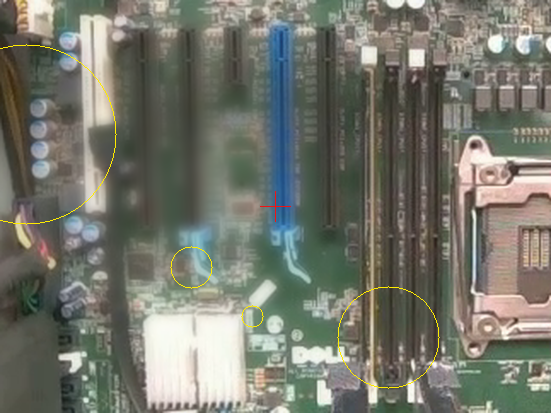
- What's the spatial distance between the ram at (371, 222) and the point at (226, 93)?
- About 8.9 cm apart.
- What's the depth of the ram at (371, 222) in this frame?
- Somewhere near 29.3 cm.
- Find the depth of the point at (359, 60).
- It's roughly 30.1 cm from the lens.
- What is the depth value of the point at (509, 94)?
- I'd say 29.0 cm.
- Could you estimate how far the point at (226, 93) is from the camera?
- 31.0 cm or so.
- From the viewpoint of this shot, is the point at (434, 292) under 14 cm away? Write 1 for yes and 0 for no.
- 0
